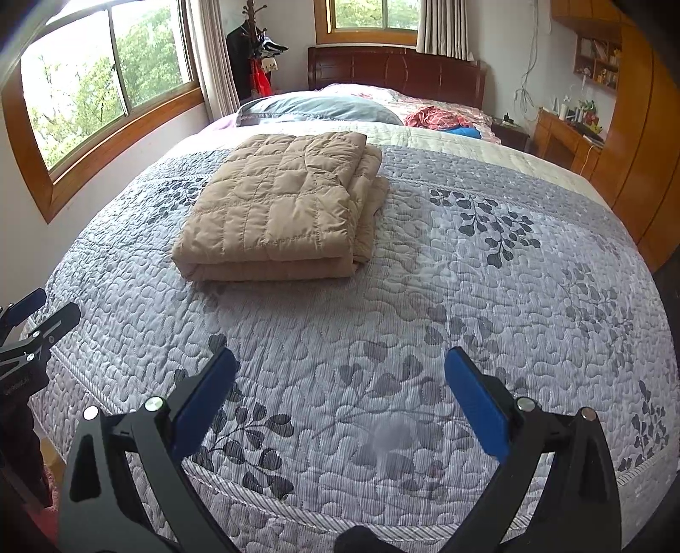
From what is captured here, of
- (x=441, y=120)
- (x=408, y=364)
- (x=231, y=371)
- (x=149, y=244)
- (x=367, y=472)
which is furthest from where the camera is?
(x=441, y=120)

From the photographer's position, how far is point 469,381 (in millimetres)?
89

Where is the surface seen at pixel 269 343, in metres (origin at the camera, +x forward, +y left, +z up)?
(0.249, 0.071, -0.065)

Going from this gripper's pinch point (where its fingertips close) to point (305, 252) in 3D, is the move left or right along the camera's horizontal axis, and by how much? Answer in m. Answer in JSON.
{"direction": "left", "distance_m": 0.034}

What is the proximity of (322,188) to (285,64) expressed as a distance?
109.45 inches

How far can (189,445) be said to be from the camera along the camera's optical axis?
63 mm

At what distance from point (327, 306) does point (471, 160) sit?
47.7cm

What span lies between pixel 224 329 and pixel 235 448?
0.420 feet

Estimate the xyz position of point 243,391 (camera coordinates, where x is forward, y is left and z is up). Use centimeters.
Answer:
(21.9, 9.2, -10.7)

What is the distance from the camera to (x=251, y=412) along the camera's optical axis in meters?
0.206

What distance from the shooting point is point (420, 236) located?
33.6 centimetres

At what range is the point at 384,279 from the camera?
29.3 cm

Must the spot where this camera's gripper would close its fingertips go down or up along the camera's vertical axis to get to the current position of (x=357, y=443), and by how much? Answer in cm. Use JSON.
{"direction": "down", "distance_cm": 10.3}

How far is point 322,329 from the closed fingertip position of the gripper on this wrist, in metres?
0.131

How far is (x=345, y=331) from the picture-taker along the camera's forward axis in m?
0.255

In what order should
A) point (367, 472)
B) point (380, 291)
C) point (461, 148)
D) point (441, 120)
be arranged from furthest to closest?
point (441, 120), point (461, 148), point (380, 291), point (367, 472)

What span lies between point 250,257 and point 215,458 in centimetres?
20.2

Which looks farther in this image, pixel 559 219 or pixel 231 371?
pixel 559 219

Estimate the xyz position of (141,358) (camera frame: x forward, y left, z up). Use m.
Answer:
(0.236, 0.241, -0.097)

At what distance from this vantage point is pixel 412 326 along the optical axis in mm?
255

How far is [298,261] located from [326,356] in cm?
9.9

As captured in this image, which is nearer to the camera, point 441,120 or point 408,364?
point 408,364

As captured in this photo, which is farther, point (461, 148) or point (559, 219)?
point (461, 148)

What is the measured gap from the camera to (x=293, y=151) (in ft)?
1.123

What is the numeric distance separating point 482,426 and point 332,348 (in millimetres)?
183

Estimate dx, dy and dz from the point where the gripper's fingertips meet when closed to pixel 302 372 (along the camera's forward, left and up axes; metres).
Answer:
(0.101, 0.036, -0.051)

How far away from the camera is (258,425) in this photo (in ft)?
0.652
